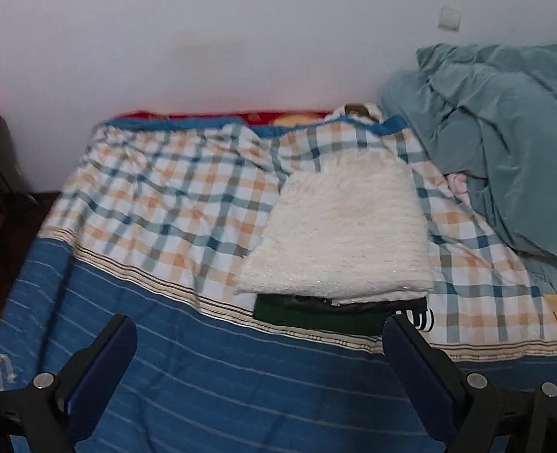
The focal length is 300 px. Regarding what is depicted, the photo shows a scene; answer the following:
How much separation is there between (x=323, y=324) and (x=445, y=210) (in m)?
0.401

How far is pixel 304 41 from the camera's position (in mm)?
795

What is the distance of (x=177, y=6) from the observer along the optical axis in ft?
2.311

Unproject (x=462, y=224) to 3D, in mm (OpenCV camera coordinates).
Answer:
(431, -5, 613)

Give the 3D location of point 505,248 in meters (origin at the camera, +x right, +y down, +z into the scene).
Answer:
(0.535, 0.052, 0.561)

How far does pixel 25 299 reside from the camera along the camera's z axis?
1.699 feet

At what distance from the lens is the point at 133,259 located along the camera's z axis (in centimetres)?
61.3

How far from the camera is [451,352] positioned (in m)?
0.466

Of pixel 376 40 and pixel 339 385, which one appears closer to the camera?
pixel 339 385

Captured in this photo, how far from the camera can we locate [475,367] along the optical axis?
0.435 m

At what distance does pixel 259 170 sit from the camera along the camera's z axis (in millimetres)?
782

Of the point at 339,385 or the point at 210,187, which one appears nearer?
the point at 339,385

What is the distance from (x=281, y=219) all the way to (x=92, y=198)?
0.572 m

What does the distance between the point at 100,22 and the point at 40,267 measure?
80.8 cm

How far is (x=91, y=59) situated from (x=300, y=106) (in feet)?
2.592

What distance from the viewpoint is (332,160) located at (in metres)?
0.516

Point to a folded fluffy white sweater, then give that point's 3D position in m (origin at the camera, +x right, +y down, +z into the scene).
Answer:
[342, 229], at (0.096, 0.004, 0.450)

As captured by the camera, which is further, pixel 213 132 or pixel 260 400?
pixel 213 132

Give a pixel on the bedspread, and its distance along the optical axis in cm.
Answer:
[256,401], 43.4 cm
